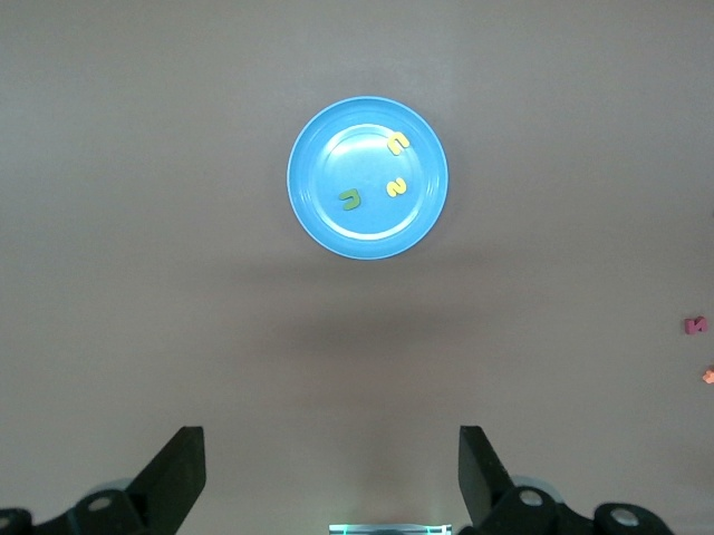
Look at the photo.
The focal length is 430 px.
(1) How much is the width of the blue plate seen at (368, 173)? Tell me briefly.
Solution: The physical width of the blue plate seen at (368, 173) comes out to 8 in.
